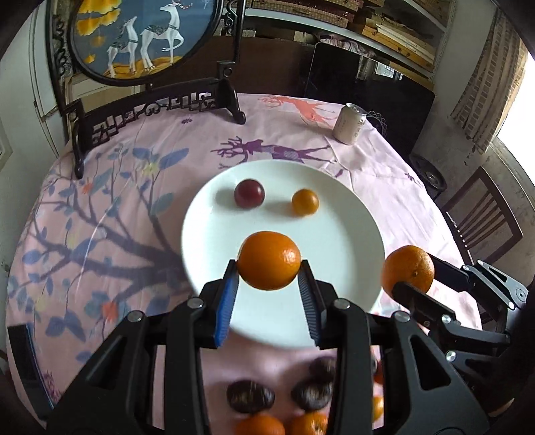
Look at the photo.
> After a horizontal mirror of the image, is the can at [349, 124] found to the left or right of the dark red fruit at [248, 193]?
left
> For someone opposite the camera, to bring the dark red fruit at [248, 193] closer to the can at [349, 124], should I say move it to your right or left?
left
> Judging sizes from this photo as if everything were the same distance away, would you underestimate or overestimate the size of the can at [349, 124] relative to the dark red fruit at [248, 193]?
underestimate
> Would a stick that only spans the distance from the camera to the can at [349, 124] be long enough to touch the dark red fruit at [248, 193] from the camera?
yes
